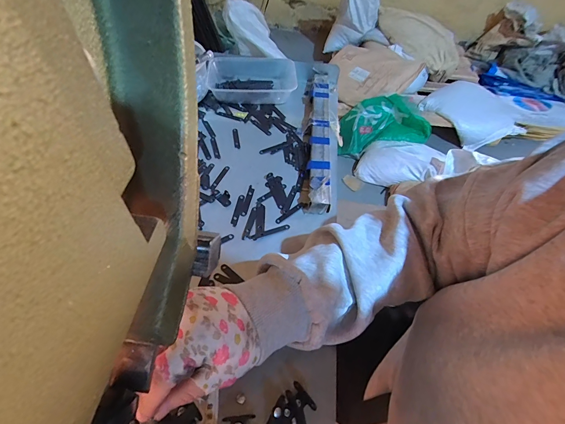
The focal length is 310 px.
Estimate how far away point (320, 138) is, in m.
0.520
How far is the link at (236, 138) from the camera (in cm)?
52.5
